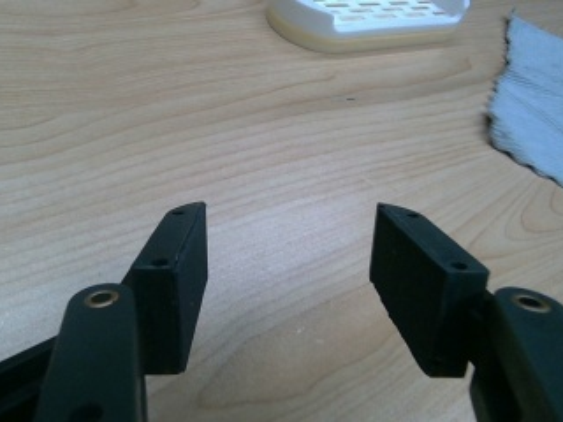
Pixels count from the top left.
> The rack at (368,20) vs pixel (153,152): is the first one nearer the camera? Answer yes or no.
no
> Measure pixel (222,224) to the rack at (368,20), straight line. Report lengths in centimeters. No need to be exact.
~18 centimeters
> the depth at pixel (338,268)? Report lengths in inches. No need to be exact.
~6 inches
